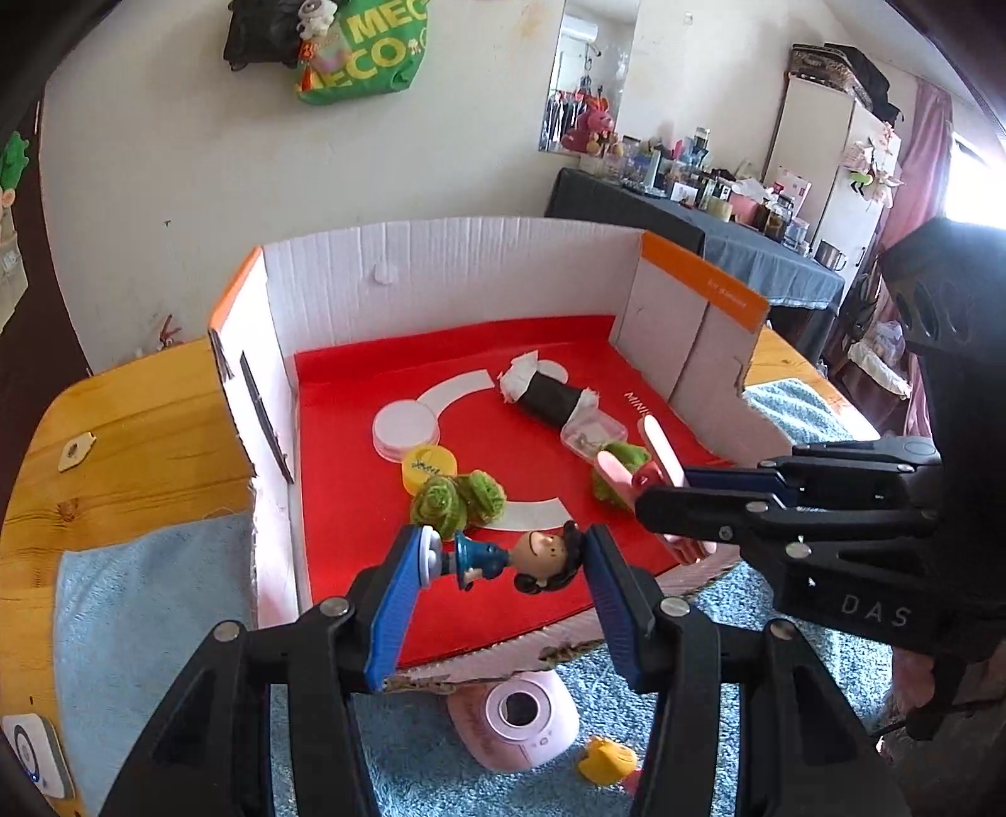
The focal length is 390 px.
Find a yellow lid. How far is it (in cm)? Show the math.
Location: (427, 460)
Edges: (402, 477), (452, 453)
Apparent size = sqrt((452 - 402)^2 + (477 - 453)^2) = 55 px
Real size: about 3.0 cm
Depth = focal length * real size / apparent size = 390 * 3.0 / 55 = 21.3 cm
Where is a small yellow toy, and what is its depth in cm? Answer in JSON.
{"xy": [602, 758], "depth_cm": 10.6}
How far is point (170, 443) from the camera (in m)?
0.205
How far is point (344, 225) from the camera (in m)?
1.002
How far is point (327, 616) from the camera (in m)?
0.070
